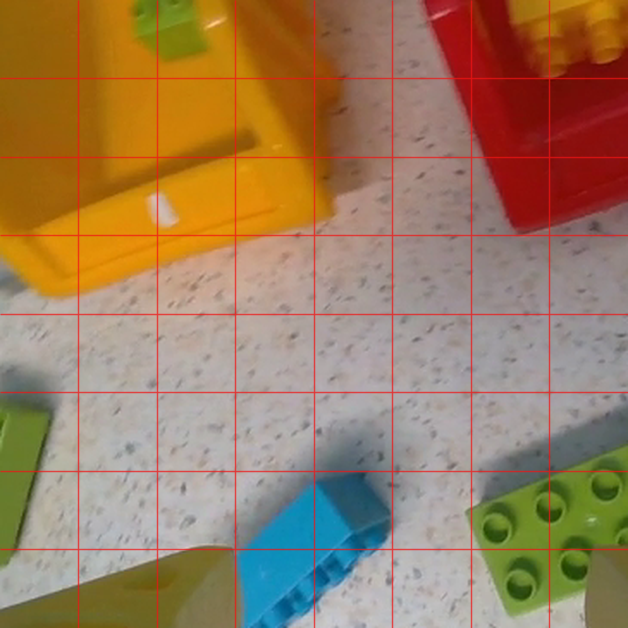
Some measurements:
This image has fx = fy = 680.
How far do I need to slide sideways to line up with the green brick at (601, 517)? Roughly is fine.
Right: 2 in
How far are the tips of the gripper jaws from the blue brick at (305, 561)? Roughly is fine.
About 4 in
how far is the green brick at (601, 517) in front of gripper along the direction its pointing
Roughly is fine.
About 3 in
